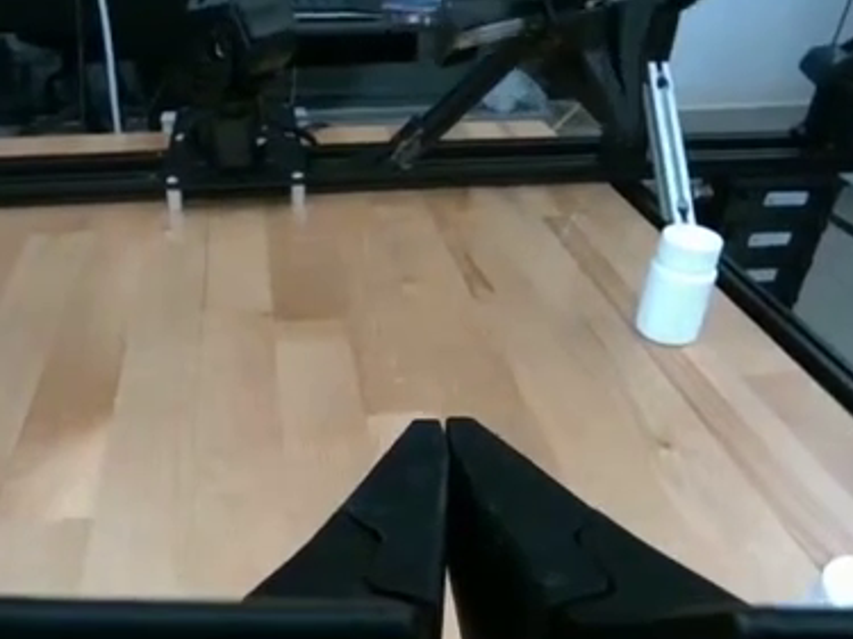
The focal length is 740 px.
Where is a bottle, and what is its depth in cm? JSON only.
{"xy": [692, 246], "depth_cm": 44.4}
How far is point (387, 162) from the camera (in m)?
0.665
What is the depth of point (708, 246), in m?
0.442
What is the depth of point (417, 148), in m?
0.659
